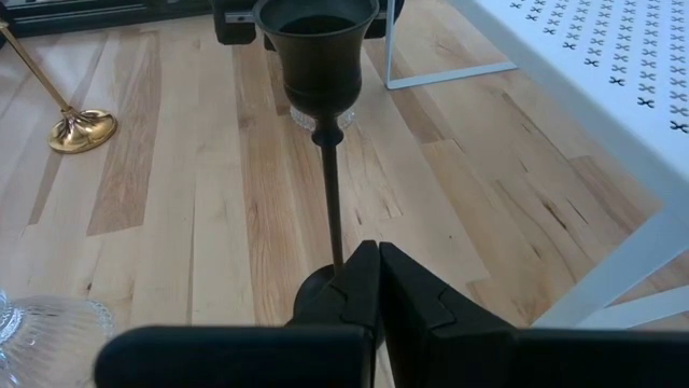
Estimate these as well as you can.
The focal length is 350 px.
I'm trying to tell which is farther from the camera, point (434, 307) or point (126, 108). Point (126, 108).
Estimate depth: point (577, 223). 28.5 centimeters.
How far off is point (570, 50) from whoever took this picture? 16.7 centimeters.
hey which is further back, point (286, 71) or point (574, 218) Point (574, 218).
Please tell me the depth of point (589, 53) as seen from the camera. 16.6 centimeters.
